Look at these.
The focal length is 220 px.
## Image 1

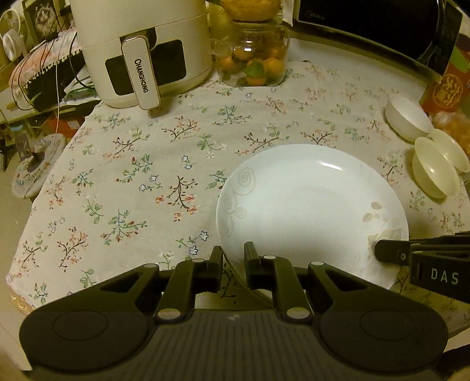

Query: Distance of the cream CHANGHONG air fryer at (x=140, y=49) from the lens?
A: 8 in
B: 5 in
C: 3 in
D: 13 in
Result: A: 8 in
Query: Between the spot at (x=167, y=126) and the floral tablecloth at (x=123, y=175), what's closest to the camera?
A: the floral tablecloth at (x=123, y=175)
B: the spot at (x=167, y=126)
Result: A: the floral tablecloth at (x=123, y=175)
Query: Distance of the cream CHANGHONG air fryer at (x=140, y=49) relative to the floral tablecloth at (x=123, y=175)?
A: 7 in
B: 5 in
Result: A: 7 in
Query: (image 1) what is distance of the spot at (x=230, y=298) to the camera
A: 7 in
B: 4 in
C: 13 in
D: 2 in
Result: A: 7 in
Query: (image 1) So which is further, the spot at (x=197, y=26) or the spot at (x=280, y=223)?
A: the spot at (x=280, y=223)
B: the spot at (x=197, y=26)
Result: B: the spot at (x=197, y=26)
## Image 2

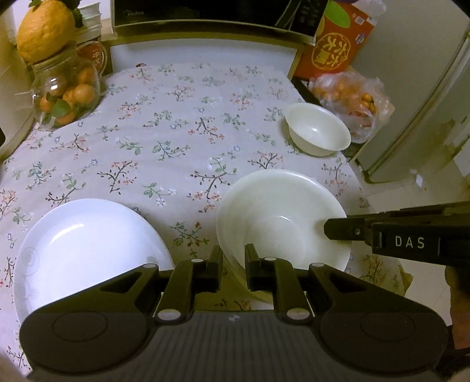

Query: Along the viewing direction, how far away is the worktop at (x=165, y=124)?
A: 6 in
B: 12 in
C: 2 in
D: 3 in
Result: B: 12 in
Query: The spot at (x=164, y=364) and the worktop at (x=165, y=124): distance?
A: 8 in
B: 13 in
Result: B: 13 in
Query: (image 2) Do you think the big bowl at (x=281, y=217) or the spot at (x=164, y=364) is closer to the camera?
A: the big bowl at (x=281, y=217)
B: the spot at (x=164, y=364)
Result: B: the spot at (x=164, y=364)
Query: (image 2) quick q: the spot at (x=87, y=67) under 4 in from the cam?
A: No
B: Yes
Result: A: No
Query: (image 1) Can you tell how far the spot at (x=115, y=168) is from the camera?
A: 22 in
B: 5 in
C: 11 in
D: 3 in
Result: C: 11 in
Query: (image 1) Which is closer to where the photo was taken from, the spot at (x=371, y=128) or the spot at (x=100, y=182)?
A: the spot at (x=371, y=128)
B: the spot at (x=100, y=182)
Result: B: the spot at (x=100, y=182)
